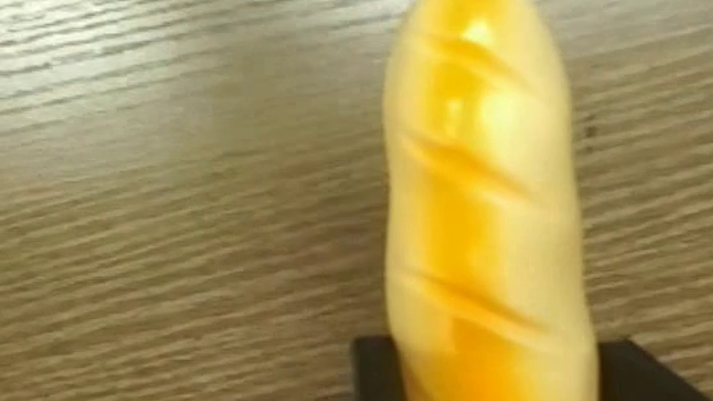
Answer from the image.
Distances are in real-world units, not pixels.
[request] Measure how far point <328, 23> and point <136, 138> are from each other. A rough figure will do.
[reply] Approximately 6 centimeters
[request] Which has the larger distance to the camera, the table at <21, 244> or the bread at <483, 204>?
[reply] The table
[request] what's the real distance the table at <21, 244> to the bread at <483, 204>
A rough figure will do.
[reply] Approximately 14 centimeters
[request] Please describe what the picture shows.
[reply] The picture shows a shiny yellow-orange object shaped like a loaf of bread with diagonal grooves, positioned between dark gripper fingers above a surface with a wood-grain pattern.
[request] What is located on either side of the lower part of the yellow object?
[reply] The black gripper fingers
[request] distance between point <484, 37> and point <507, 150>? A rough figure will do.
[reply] Approximately 2 centimeters
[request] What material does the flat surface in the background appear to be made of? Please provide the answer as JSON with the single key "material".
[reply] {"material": "wood"}
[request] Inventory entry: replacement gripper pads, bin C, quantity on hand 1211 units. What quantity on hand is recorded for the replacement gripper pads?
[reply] The recorded quantity on hand is 1211 units.
